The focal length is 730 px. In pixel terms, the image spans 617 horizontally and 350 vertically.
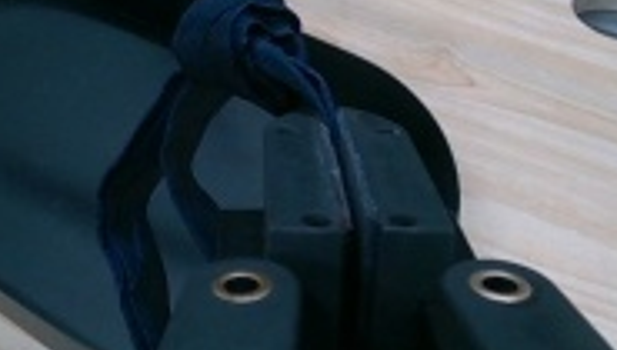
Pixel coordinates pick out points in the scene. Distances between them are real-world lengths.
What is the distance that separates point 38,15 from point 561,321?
0.343 metres

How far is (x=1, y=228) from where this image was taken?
270 mm

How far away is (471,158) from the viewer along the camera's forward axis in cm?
29.8

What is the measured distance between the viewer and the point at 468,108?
31.6 centimetres

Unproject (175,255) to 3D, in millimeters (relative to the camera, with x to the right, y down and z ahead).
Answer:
(-49, 29, 263)

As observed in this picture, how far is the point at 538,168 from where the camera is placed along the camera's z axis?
0.294 m

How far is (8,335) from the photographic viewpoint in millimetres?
243

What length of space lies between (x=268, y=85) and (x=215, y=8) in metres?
0.018

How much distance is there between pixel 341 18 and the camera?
359 mm

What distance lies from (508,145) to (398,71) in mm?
62

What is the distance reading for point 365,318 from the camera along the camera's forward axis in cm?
8.4

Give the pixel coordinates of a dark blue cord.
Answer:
[238,38]

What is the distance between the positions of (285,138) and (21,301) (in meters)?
0.147

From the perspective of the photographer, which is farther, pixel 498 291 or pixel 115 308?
pixel 115 308

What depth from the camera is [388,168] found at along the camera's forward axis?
93 mm

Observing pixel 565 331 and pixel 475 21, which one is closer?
pixel 565 331

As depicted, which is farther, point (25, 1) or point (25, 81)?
point (25, 1)

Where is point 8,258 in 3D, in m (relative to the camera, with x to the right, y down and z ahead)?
(-0.110, 0.030, 0.261)
